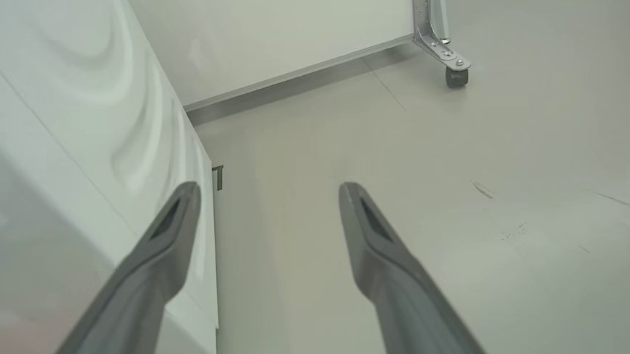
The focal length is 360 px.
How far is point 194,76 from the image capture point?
835 millimetres

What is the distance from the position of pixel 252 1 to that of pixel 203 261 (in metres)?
0.57

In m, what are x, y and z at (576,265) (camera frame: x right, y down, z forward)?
(0.344, 0.118, 0.515)

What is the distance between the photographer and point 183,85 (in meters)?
0.84

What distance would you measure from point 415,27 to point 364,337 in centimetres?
74.8

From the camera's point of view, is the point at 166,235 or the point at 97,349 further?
the point at 166,235

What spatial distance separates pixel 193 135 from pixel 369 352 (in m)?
0.52

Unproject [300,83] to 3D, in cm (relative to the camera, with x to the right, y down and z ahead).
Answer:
(-4.4, -27.1, 103.4)

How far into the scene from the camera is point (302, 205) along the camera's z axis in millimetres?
686

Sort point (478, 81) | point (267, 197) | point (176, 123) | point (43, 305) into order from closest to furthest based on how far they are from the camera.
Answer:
1. point (43, 305)
2. point (176, 123)
3. point (267, 197)
4. point (478, 81)

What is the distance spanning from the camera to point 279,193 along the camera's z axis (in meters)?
0.72

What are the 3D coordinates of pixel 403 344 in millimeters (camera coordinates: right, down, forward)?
(16, 30, 66)

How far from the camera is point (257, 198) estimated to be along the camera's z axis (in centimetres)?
72.0

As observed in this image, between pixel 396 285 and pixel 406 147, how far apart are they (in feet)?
2.29

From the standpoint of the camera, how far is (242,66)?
33.64 inches

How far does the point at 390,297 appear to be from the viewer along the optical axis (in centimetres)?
7.4

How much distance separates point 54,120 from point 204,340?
1.047ft

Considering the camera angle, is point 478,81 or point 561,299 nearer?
point 561,299

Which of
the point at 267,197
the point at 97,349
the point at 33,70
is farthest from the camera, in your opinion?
the point at 267,197

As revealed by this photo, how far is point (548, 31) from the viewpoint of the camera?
95.6 cm

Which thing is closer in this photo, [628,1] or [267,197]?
[267,197]

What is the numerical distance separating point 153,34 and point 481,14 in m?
0.91

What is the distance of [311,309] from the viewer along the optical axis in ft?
1.72
